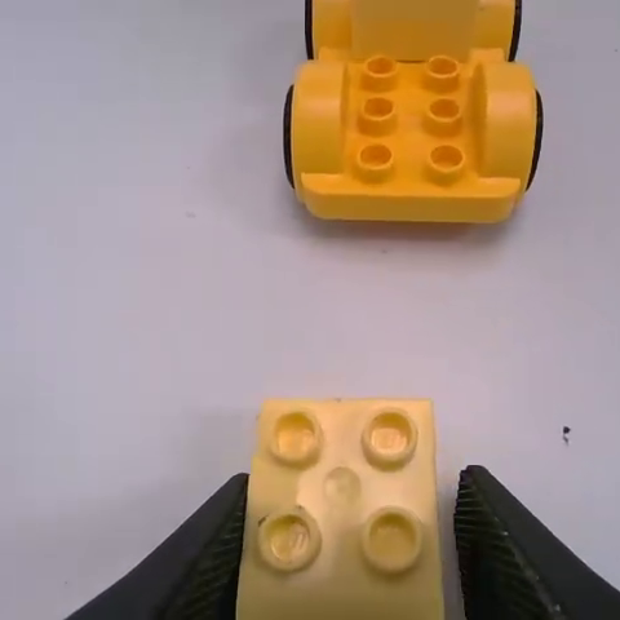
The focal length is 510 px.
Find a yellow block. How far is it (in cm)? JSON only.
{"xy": [341, 509], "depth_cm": 8.1}
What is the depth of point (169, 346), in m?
0.120
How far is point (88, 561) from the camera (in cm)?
9.8
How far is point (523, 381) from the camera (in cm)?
11.3
